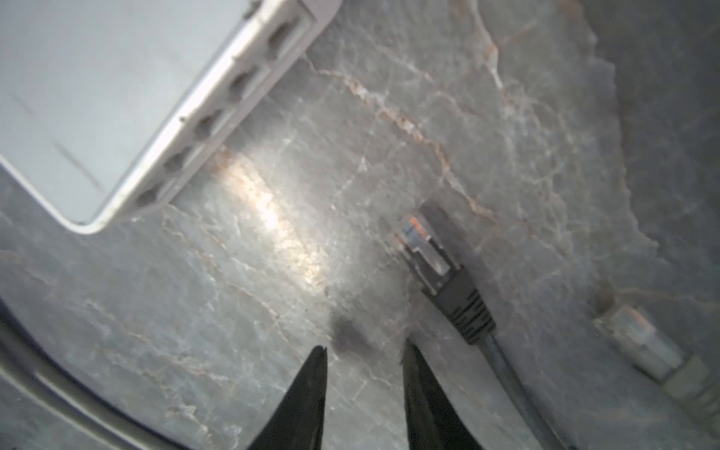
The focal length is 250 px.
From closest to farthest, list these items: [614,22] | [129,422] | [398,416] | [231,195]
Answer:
[614,22] → [231,195] → [398,416] → [129,422]

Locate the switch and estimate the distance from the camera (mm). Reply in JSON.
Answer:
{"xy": [116, 98], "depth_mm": 59}

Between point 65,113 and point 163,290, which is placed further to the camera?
point 163,290

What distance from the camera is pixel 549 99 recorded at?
0.066m

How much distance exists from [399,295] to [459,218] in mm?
33

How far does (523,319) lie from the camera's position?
0.086 m

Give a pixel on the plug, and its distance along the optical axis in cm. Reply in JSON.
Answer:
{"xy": [440, 273], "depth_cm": 7.3}

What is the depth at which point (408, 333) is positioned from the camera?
0.311ft

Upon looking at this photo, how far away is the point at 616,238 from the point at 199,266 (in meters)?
0.142

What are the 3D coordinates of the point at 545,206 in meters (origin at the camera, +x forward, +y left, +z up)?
(0.074, -0.053, 0.003)

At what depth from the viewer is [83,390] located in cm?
13.7

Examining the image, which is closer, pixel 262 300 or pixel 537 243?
pixel 537 243

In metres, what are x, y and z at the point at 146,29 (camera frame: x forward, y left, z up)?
(0.054, 0.046, 0.037)

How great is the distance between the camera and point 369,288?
9.1 centimetres

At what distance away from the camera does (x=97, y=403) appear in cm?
13.8

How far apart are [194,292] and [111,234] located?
38 millimetres

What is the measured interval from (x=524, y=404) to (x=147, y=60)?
0.150 meters

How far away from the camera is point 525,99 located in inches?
2.63

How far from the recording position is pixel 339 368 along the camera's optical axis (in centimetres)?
10.5
